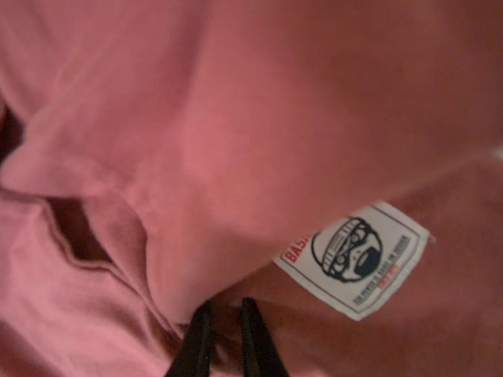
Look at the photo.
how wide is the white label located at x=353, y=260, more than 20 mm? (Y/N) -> Y
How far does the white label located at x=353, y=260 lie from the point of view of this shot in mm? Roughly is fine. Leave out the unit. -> 82
